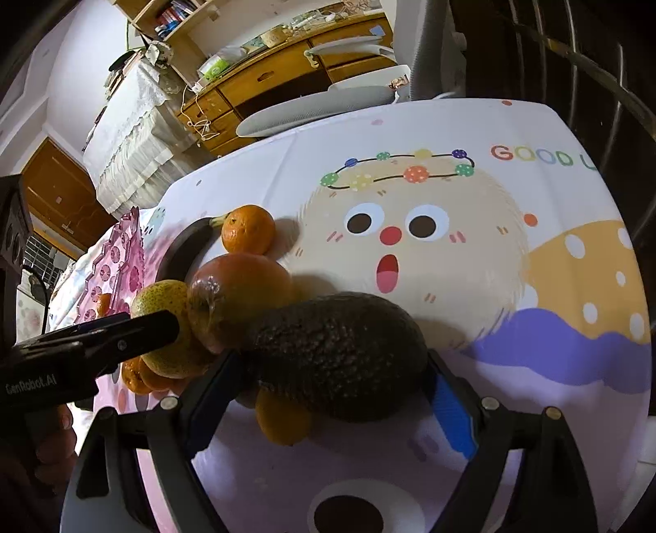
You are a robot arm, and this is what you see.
1. In three-dimensional space, how far apart are the pear at <163, 303> and the spot at <241, 80>?
A: 1157 millimeters
B: 1661 millimeters
C: 562 millimeters
D: 806 millimeters
A
2. How far back from the lens is the cartoon tablecloth at <451, 254>?
A: 80 millimeters
B: 235 millimeters
C: 46 millimeters
D: 137 millimeters
D
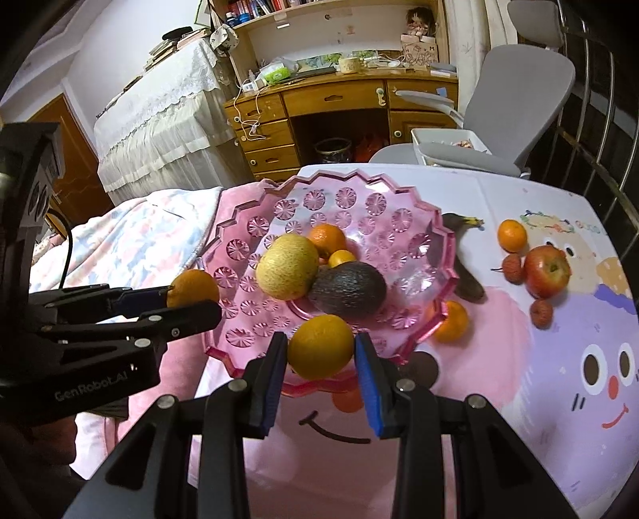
3. In three-dimensional space, how far apart are the dark avocado at <348, 292> and the tangerine at <327, 238>?
A: 87 millimeters
B: 41 millimeters
C: 20 millimeters
D: 182 millimeters
A
4. How far back from the lens is the spot at <490, 357>?
A: 196 millimeters
B: 52 millimeters
C: 80 millimeters
D: 126 millimeters
A
